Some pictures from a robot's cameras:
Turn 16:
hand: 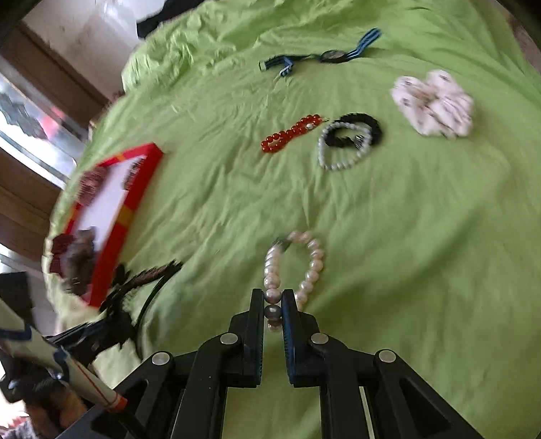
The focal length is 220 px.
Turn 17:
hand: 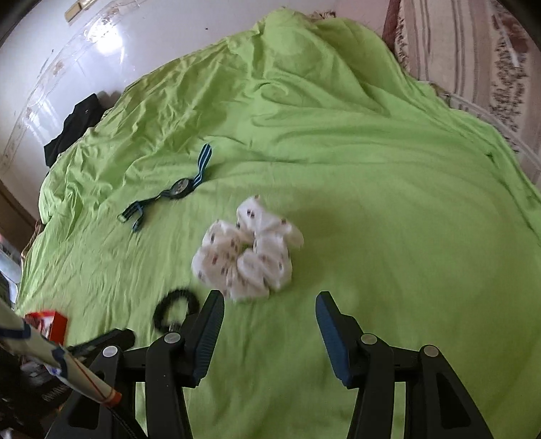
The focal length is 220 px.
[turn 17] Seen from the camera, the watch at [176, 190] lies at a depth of 33.2 cm.
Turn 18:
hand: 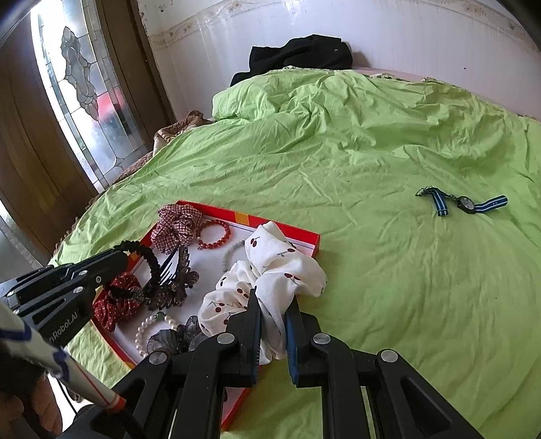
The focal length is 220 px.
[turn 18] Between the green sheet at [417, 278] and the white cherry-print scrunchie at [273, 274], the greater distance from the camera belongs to the green sheet.
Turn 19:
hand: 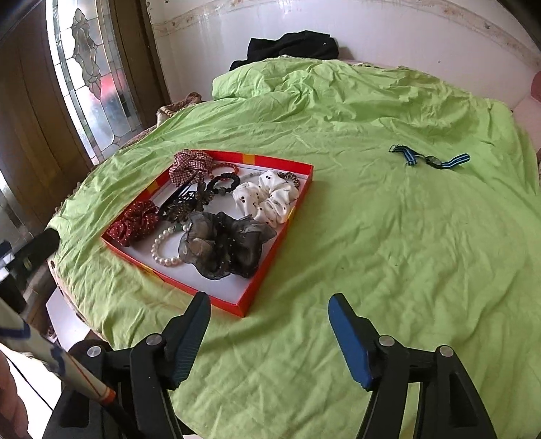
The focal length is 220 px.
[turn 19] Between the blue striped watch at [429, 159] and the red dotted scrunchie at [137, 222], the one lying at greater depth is the blue striped watch.
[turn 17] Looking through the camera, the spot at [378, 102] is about 26.5 cm away.
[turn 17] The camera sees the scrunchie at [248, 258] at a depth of 16.6 cm.
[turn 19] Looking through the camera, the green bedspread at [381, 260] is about 24.6 cm away.
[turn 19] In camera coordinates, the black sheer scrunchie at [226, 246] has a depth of 22.1 cm.
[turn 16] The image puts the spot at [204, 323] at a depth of 16.6 cm.
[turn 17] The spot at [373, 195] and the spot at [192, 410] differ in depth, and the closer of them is the spot at [192, 410].
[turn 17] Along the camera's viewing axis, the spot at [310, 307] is 15.1 cm out.
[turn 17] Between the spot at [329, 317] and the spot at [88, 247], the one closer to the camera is the spot at [329, 317].
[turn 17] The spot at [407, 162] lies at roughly 19.1 cm from the camera.
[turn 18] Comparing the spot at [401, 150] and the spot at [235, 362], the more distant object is the spot at [401, 150].
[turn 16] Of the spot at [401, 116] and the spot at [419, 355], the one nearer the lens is the spot at [419, 355].
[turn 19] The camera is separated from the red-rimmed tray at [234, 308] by 19.8 cm.
